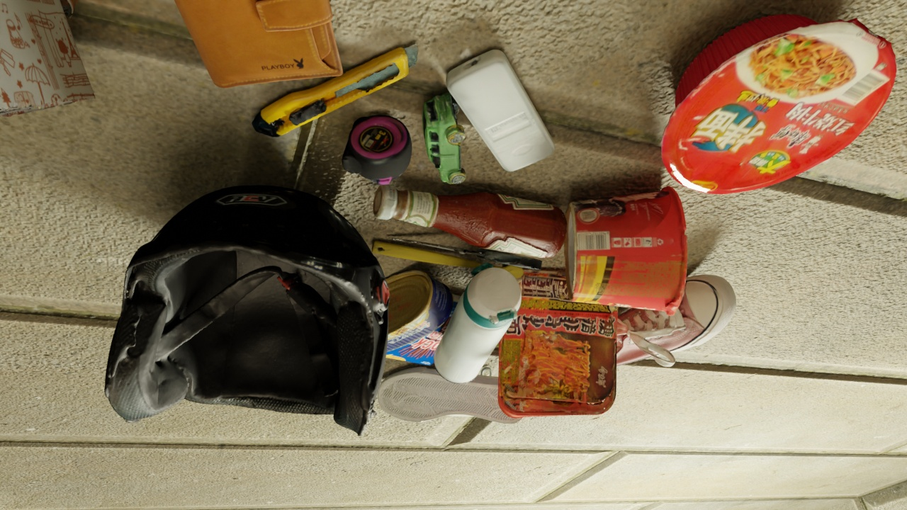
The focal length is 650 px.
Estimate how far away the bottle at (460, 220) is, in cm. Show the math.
Edge pixels: (373, 198), (565, 238)
Real size across the line of sight ≈ 20.2 cm
Size in pixels = √((565 - 373)² + (238 - 198)²) = 196 px
Depth = focal length × real size / size in pixels = 650 × 20.2 / 196 = 67.0 cm
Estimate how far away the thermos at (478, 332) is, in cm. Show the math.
Edge pixels: (507, 271), (448, 380)
Real size across the line of sight ≈ 15.0 cm
Size in pixels = √((507 - 448)² + (380 - 271)²) = 124 px
Depth = focal length × real size / size in pixels = 650 × 15.0 / 124 = 78.6 cm
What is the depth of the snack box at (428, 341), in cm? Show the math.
Edge pixels: (387, 352), (452, 312)
Real size across the line of sight ≈ 10.6 cm
Size in pixels = √((452 - 387)² + (352 - 312)²) = 76 px
Depth = focal length × real size / size in pixels = 650 × 10.6 / 76 = 90.7 cm
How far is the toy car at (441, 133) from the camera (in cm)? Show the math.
Edge pixels: (437, 94), (452, 184)
Real size across the line of sight ≈ 8.2 cm
Size in pixels = √((452 - 437)² + (184 - 94)²) = 91 px
Depth = focal length × real size / size in pixels = 650 × 8.2 / 91 = 58.6 cm
